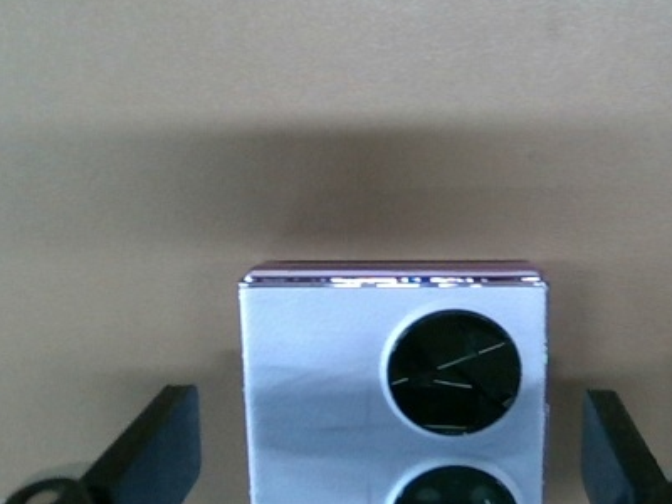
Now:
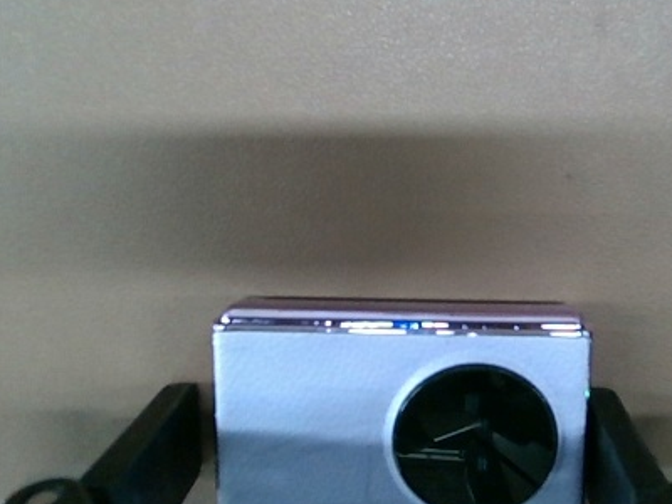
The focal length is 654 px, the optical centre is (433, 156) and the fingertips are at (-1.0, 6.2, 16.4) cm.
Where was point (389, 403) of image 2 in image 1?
[384, 343]
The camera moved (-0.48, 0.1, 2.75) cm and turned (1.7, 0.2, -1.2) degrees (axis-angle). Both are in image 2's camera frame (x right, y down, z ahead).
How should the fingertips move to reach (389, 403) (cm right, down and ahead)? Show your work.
Same point in image 1: (384, 343)
Lens distortion: small
Corrected for the turn = (384, 343) rotated by (-1.7, -0.2, 1.2) degrees = (377, 363)
Disparity in y = 363 - 403 = -40 px
Pixels from centre = 363 - 156 = 207 px
Depth = (focal length * move down - pixels from centre * move ahead) / disparity = (654 * 0.1 - 207 * 2.75) / (-40) = (65.4 - 569.25) / (-40) = -503.85 / (-40) = 12.6 cm
Right of the camera = (x - centre x) * depth / focal length = (389 - 433) * 12.6 / 654 = -0.8 cm
Down from the camera = (y - centre y) * depth / focal length = (403 - 156) * 12.6 / 654 = 4.8 cm
From the fingertips = (right, down, depth) - fingertips = (-0.8, 4.8, 12.6) - (-1.0, 6.2, 16.4) = (0.2, -1.4, -3.8) cm
Between the fingers? maybe
